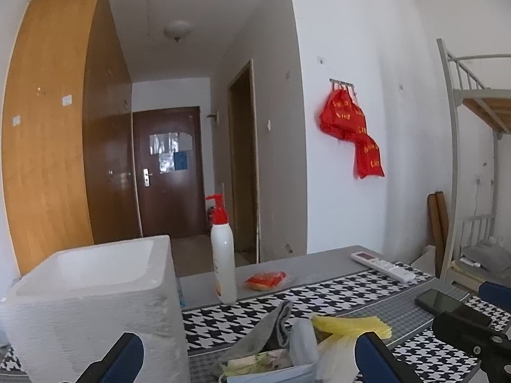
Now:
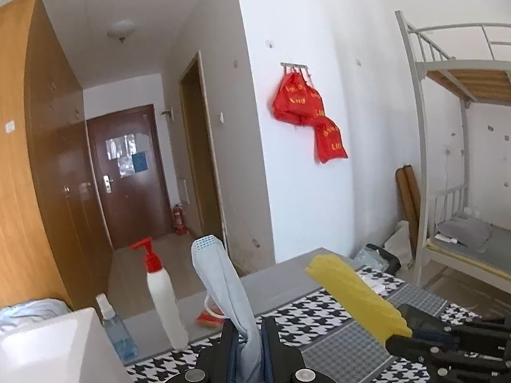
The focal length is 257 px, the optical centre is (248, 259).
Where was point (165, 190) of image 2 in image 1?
[202, 191]
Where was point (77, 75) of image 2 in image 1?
[129, 68]
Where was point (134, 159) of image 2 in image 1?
[175, 157]
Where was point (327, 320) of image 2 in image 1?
[364, 295]
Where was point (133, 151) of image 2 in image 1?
[175, 149]
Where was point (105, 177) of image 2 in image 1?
[145, 170]
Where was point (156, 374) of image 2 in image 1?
[203, 321]
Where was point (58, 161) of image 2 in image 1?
[105, 145]
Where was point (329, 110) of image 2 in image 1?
[371, 129]
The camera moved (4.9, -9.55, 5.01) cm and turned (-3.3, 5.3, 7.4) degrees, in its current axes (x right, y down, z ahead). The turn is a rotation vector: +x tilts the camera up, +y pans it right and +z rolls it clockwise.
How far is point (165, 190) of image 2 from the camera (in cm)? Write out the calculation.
Match in image 1: (202, 191)
Lens distortion: too large to triangulate
Depth ≈ 360.1 cm
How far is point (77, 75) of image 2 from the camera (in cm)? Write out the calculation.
Match in image 1: (129, 68)
Lens distortion: too large to triangulate
Depth ≈ 200.2 cm
